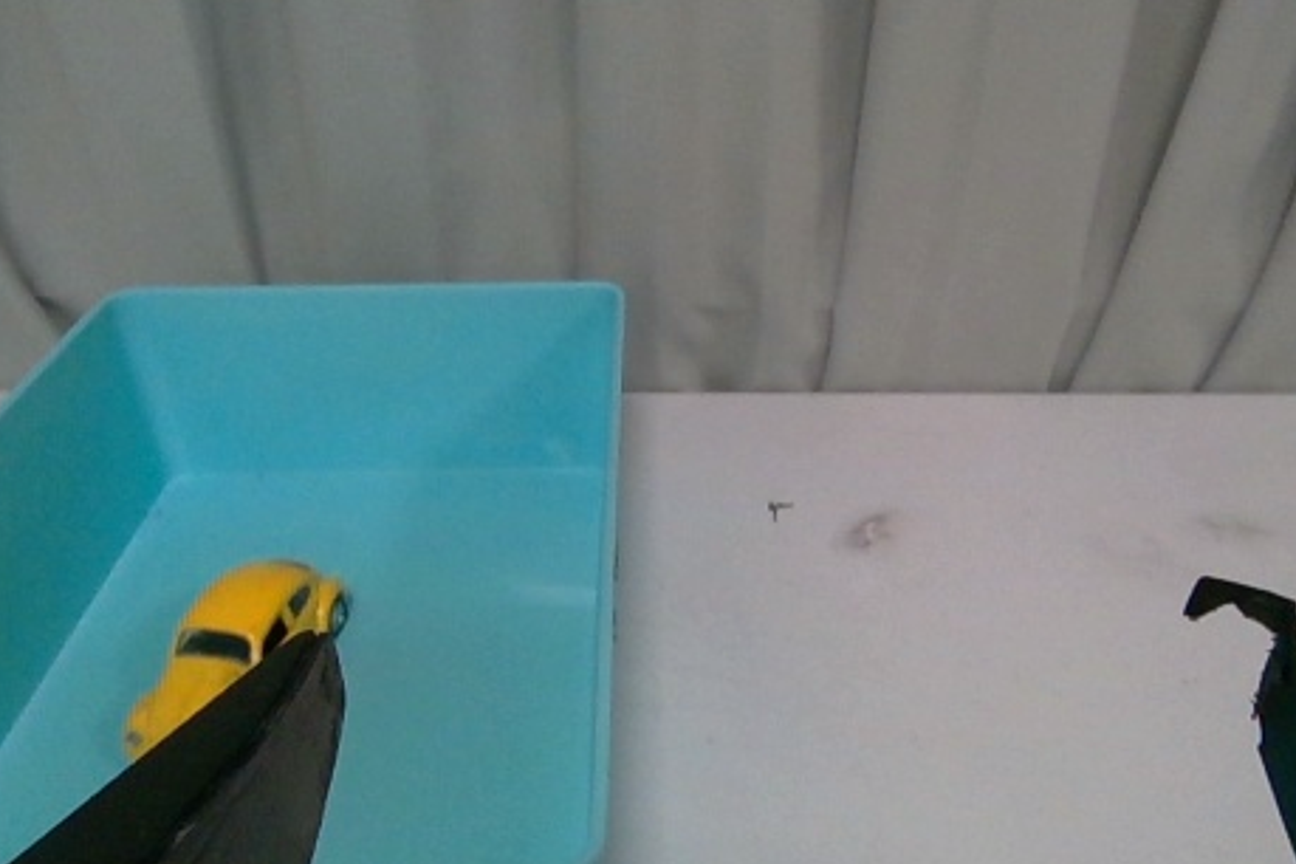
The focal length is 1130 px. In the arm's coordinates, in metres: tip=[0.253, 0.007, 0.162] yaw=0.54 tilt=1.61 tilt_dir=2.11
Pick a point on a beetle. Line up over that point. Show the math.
Beetle: at (230, 645)
Where the gripper would land: below the picture
Gap right in the picture ≈ -0.157 m
Gap up in the picture ≈ 0.225 m
Picture right, in the arm's axes = (cos(yaw), sin(yaw)) = (cos(0.54), sin(0.54)) = (0.858, 0.514)
Picture up, in the arm's axes = (-sin(yaw), cos(yaw)) = (-0.514, 0.858)
Move = gap right × picture right + gap up × picture up = -0.157 × (0.858, 0.514) + 0.225 × (-0.514, 0.858) = (-0.250, 0.112) m
Goal = tip + move = (0.253, 0.007) + (-0.250, 0.112) = (0.003, 0.119) m
Distance to move = √((-0.250)² + 0.112²) = 0.274 m
Lined up already (within 0.02 m)? 0.274 ≥ 0.02, so no
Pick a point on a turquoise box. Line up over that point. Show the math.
Turquoise box: at (540, 560)
Where the gripper would land: below the picture
Gap right in the picture ≈ -0.063 m
Gap up in the picture ≈ 0.336 m
Picture right, in the arm's axes = (cos(yaw), sin(yaw)) = (cos(0.54), sin(0.54)) = (0.858, 0.514)
Picture up, in the arm's axes = (-sin(yaw), cos(yaw)) = (-0.514, 0.858)
Move = gap right × picture right + gap up × picture up = -0.063 × (0.858, 0.514) + 0.336 × (-0.514, 0.858) = (-0.227, 0.256) m
Goal = tip + move = (0.253, 0.007) + (-0.227, 0.256) = (0.026, 0.263) m
Distance to move = √((-0.227)² + 0.256²) = 0.342 m
Lined up already (within 0.02 m)? 0.342 ≥ 0.02, so no
